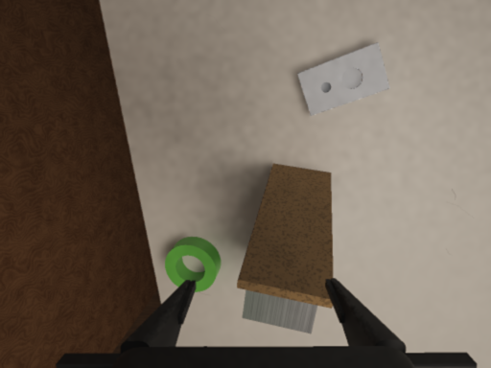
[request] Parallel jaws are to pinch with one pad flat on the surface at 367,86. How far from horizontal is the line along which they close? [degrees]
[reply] about 90°
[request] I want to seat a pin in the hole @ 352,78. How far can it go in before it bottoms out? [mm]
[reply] about 3 mm
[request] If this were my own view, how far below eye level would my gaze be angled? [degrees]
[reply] about 69°
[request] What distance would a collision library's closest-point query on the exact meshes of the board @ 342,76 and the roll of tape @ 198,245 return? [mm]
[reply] about 166 mm
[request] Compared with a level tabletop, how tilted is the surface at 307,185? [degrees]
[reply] about 78°
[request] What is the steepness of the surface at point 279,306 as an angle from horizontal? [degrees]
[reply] about 0°
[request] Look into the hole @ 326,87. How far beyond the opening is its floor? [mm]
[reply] about 7 mm
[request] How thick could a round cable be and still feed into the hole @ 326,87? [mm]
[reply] about 8 mm
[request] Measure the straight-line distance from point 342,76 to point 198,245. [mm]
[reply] about 208 mm
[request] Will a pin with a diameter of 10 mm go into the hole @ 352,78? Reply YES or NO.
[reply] YES
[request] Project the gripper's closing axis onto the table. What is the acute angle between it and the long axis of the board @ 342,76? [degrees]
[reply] about 19°
